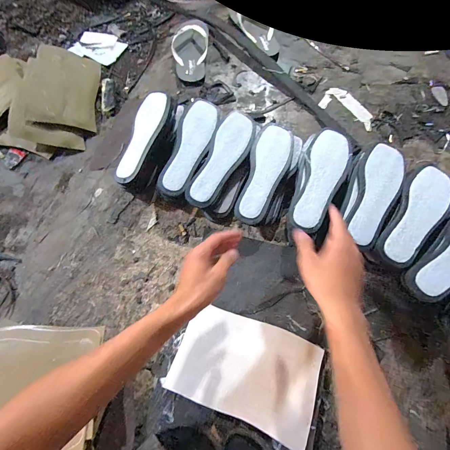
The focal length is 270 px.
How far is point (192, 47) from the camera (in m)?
0.761
